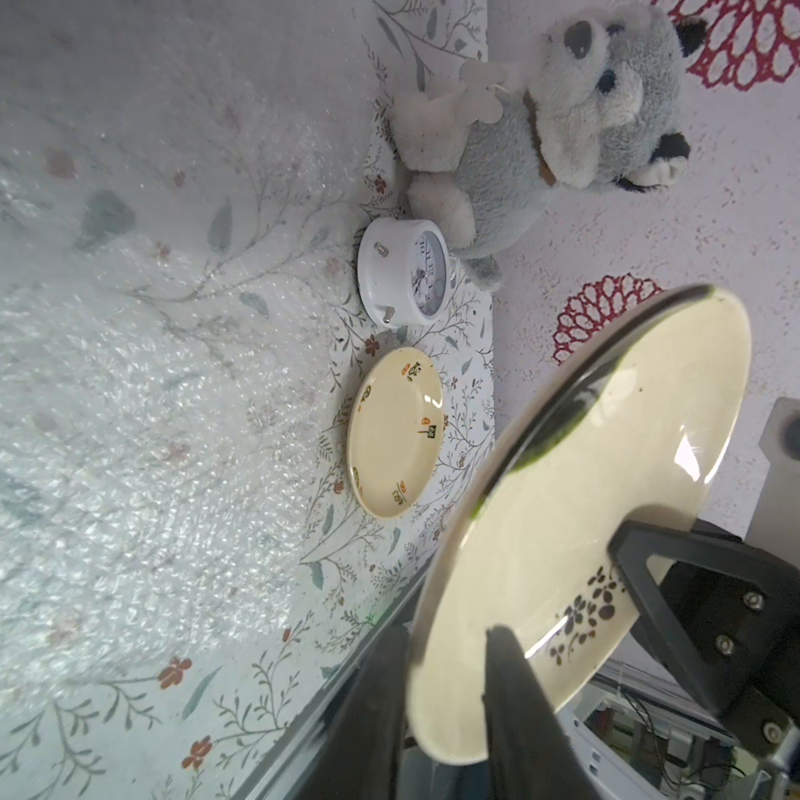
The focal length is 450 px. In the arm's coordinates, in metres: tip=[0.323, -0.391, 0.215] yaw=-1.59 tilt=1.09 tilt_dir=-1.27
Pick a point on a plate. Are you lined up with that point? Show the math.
Plate: pixel (397, 415)
Going straight down, the gripper lands at: (39, 477)
Error right in the picture ≈ 0.260 m
Error up in the picture ≈ -0.028 m (measured parallel to the ground, though from here the point appears above the landing spot)
Picture right, in the arm's axes = (cos(yaw), sin(yaw)) = (cos(-1.59), sin(-1.59)) = (-0.019, -1.000)
Picture up, in the arm's axes = (-sin(yaw), cos(yaw)) = (1.000, -0.019)
Move = error right * picture right + error up * picture up = 0.260 * (-0.019, -1.000) + (-0.028) * (1.000, -0.019) = (-0.033, -0.259) m
Goal = tip + move = (0.323, -0.391) + (-0.033, -0.259) = (0.290, -0.650) m
Distance to move = sqrt((-0.033)^2 + (-0.259)^2) = 0.261 m
Lined up (within 0.02 m)? 0.261 >= 0.02, so no
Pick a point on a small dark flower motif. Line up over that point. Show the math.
Small dark flower motif: pixel (179, 665)
Going straight down, the gripper lands at: (39, 477)
Error right in the picture ≈ 0.046 m
Error up in the picture ≈ -0.122 m
Picture right, in the arm's axes = (cos(yaw), sin(yaw)) = (cos(-1.59), sin(-1.59)) = (-0.019, -1.000)
Picture up, in the arm's axes = (-sin(yaw), cos(yaw)) = (1.000, -0.019)
Move = error right * picture right + error up * picture up = 0.046 * (-0.019, -1.000) + (-0.122) * (1.000, -0.019) = (-0.123, -0.044) m
Goal = tip + move = (0.323, -0.391) + (-0.123, -0.044) = (0.200, -0.435) m
Distance to move = sqrt((-0.123)^2 + (-0.044)^2) = 0.131 m
Lined up to begin with (within 0.02 m)? 0.131 >= 0.02, so no
